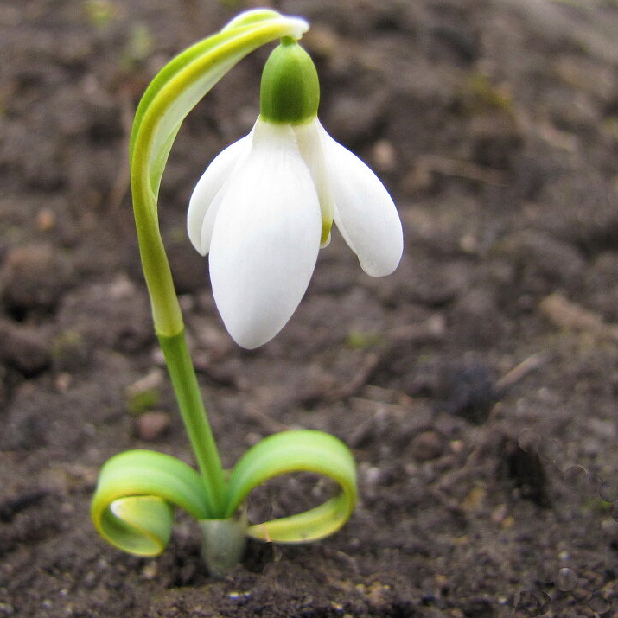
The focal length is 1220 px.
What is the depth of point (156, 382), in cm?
17.8
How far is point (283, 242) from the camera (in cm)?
10.8
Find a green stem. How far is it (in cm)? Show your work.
Pixel: (194, 419)
Edge pixels: (170, 336), (222, 515)
Size in the image = √((222 − 170)² + (515 − 336)²) = 186 px
Real size ≈ 2.0 cm
Depth = focal length × real size / size in the image = 1220 × 2.0 / 186 = 13.1 cm
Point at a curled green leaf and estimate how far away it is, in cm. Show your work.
Pixel: (296, 461)
Edge pixels: (227, 482), (357, 484)
Size in the image = √((357 − 227)² + (484 − 482)²) = 130 px
Real size ≈ 1.4 cm
Depth = focal length × real size / size in the image = 1220 × 1.4 / 130 = 13.1 cm
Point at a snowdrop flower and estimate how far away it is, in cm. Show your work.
Pixel: (284, 205)
Edge pixels: (254, 346), (309, 58)
Size in the image = √((309 − 254)² + (346 − 58)²) = 293 px
Real size ≈ 2.7 cm
Depth = focal length × real size / size in the image = 1220 × 2.7 / 293 = 11.2 cm
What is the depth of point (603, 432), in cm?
16.5
